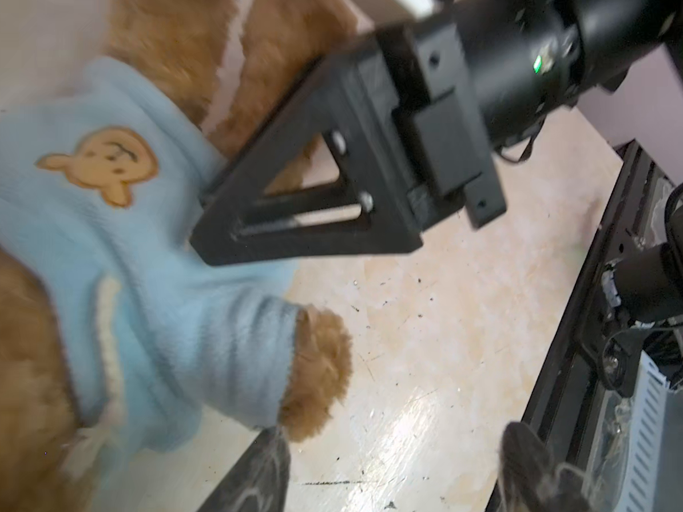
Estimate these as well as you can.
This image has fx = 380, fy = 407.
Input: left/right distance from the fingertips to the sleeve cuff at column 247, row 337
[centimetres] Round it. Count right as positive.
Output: -5
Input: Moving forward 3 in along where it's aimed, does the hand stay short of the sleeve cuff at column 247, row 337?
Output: No.
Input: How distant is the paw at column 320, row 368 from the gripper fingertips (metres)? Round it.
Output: 0.04
